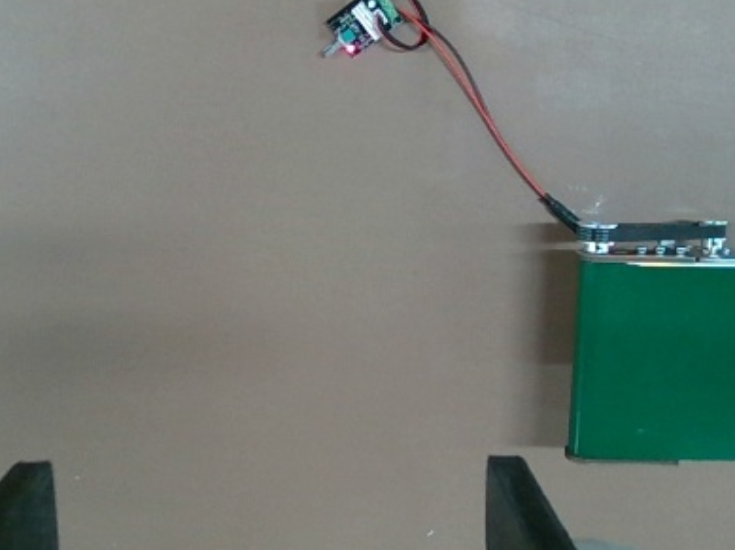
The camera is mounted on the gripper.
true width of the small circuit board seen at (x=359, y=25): 3.5 cm.
